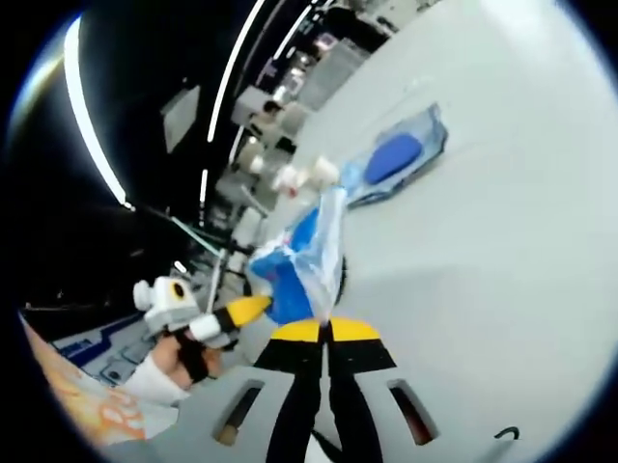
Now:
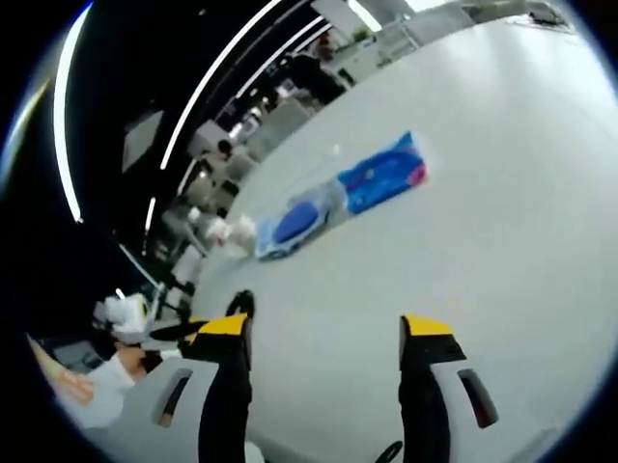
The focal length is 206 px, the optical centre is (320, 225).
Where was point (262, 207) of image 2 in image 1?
[334, 152]
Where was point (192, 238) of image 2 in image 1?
[250, 201]
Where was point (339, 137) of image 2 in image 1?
[414, 69]
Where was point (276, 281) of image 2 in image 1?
[377, 231]
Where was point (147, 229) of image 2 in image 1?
[202, 200]
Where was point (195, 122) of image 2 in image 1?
[235, 90]
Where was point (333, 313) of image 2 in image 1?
[474, 268]
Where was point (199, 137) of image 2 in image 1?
[242, 105]
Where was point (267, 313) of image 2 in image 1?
[368, 269]
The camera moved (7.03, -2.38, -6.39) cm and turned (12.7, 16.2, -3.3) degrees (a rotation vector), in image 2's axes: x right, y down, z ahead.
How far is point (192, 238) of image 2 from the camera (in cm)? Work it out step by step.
Match in image 1: (250, 201)
Lens distortion: too large to triangulate
Depth ~ 154.8 cm
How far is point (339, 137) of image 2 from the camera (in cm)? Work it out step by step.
Match in image 1: (414, 69)
Lens distortion: too large to triangulate
Depth ~ 50.5 cm
